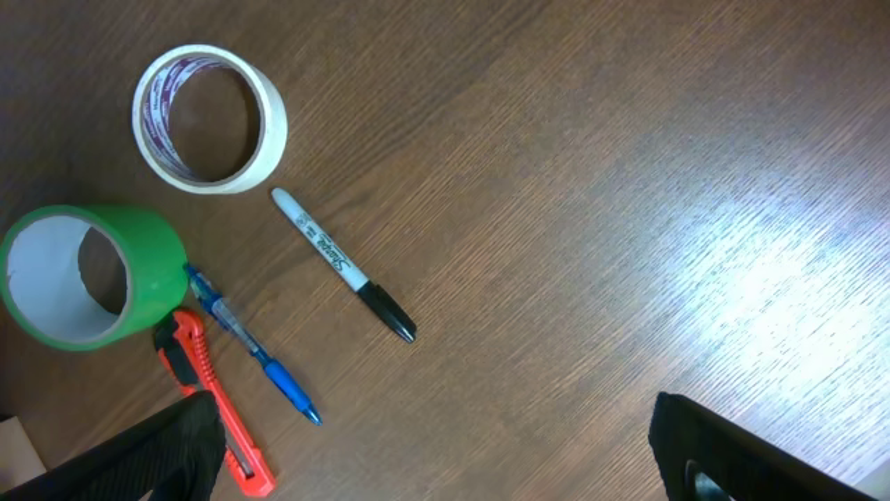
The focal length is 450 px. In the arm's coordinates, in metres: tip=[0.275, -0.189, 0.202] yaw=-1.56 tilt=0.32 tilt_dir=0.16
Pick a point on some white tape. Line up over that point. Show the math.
White tape: pixel (187, 60)
Going straight down, the gripper lands at: (458, 267)
Error right in the picture ~ -0.173 m
Error up in the picture ~ 0.132 m
Picture right, in the arm's axes = (cos(yaw), sin(yaw)) = (cos(-1.56), sin(-1.56)) = (0.011, -1.000)
Picture up, in the arm's axes = (-sin(yaw), cos(yaw)) = (1.000, 0.011)
Move = error right * picture right + error up * picture up = -0.173 * (0.011, -1.000) + 0.132 * (1.000, 0.011) = (0.130, 0.174) m
Target = tip + move = (0.275, -0.189) + (0.130, 0.174) = (0.405, -0.015) m
Distance to move = sqrt(0.130**2 + 0.174**2) = 0.217 m
Lined up before the move (within 0.02 m)? 0.217 >= 0.02, so no
